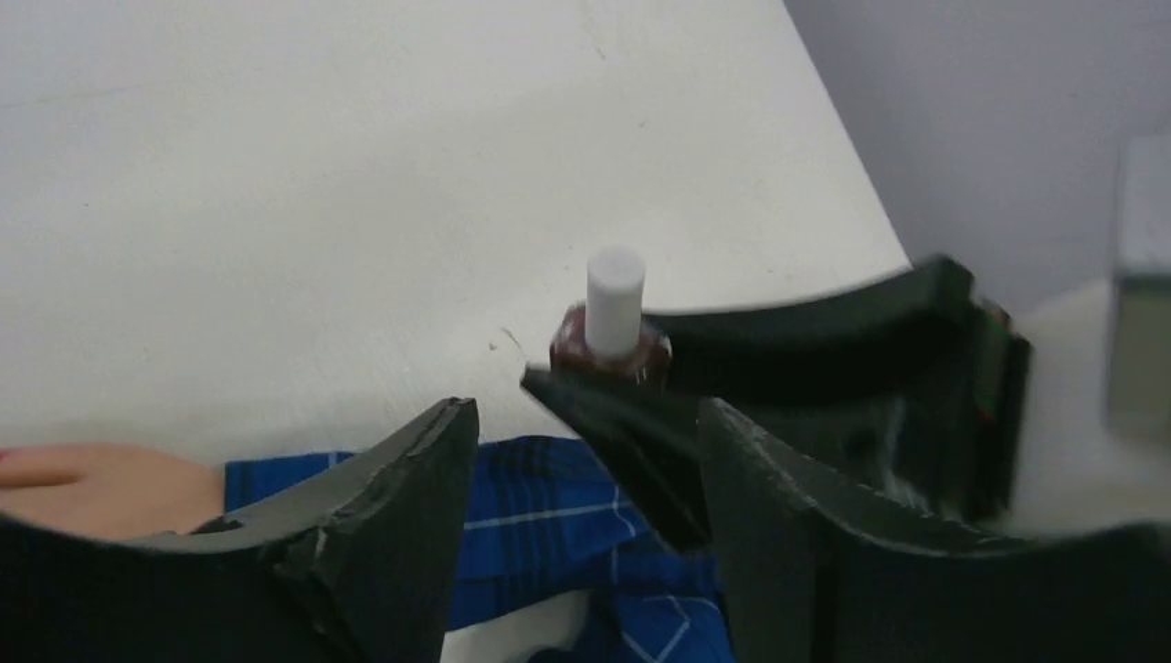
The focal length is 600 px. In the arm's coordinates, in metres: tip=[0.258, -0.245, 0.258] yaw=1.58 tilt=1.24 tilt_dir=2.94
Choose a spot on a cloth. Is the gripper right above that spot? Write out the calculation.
Cloth: pixel (558, 537)
Where the gripper would land: (379, 474)
Gap right in the image ≈ 0.093 m
Gap up in the image ≈ -0.034 m
Image right, in the arm's axes = (cos(yaw), sin(yaw)) = (cos(1.58), sin(1.58)) = (-0.009, 1.000)
Image up, in the arm's axes = (-sin(yaw), cos(yaw)) = (-1.000, -0.009)
Move = gap right × image right + gap up × image up = 0.093 × (-0.009, 1.000) + (-0.034) × (-1.000, -0.009) = (0.033, 0.093) m
New position = tip + move = (0.258, -0.245) + (0.033, 0.093) = (0.291, -0.152) m
Length of the move = √(0.033² + 0.093²) = 0.099 m
Lined up (within 0.02 m)? 0.099 ≥ 0.02, so no
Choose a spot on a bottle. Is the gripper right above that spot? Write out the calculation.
Bottle: pixel (608, 341)
Where the gripper would land: (379, 474)
Gap right in the image ≈ 0.015 m
Gap up in the image ≈ 0.024 m
Image right, in the arm's axes = (cos(yaw), sin(yaw)) = (cos(1.58), sin(1.58)) = (-0.009, 1.000)
Image up, in the arm's axes = (-sin(yaw), cos(yaw)) = (-1.000, -0.009)
Move = gap right × image right + gap up × image up = 0.015 × (-0.009, 1.000) + 0.024 × (-1.000, -0.009) = (-0.024, 0.015) m
New position = tip + move = (0.258, -0.245) + (-0.024, 0.015) = (0.234, -0.230) m
Length of the move = √((-0.024)² + 0.015²) = 0.028 m
Lined up (within 0.02 m)? 0.028 ≥ 0.02, so no
